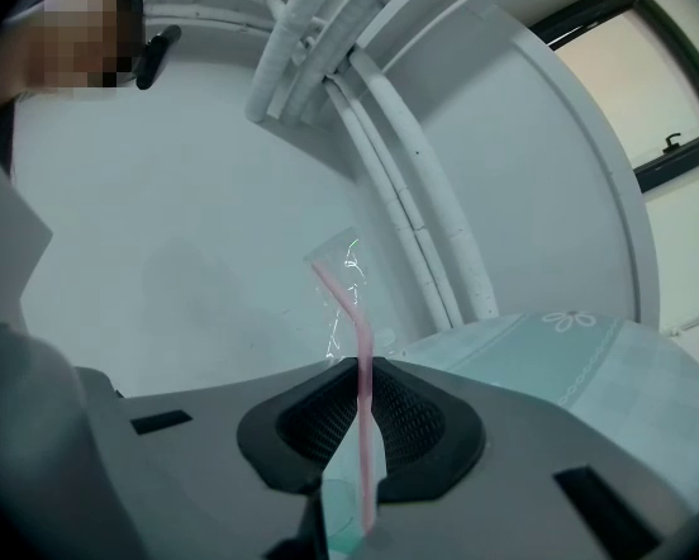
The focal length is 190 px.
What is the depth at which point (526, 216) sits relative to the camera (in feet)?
1.63

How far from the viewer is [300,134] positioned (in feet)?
3.00

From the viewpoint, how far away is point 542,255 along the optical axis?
1.609 ft

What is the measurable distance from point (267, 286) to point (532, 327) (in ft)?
2.67

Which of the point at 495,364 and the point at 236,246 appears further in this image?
the point at 236,246

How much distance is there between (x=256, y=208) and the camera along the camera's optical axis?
70.1 centimetres

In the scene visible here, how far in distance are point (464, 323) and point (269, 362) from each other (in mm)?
695

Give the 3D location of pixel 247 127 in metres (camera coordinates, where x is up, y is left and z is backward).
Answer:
(0.749, 0.529, -0.740)

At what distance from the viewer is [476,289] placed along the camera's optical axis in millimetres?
537

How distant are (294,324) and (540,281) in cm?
92.2

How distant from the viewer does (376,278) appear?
3.127 feet

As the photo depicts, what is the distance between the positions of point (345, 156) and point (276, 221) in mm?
646

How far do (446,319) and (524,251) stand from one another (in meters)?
0.39

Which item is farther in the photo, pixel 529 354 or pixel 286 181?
pixel 286 181

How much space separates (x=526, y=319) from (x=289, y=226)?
88.4cm

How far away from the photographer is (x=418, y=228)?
2.106ft

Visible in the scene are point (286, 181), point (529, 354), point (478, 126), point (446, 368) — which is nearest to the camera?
point (529, 354)

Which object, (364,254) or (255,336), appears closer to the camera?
(255,336)

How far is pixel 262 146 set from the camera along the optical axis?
769mm

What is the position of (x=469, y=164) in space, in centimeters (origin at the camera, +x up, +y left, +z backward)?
(44.3, -45.8, -58.0)

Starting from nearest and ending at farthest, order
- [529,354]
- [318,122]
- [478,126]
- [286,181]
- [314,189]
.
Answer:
[529,354] < [478,126] < [286,181] < [314,189] < [318,122]

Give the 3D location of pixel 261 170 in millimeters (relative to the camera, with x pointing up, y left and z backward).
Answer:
(480, 401, -744)

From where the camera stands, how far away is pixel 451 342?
522 millimetres
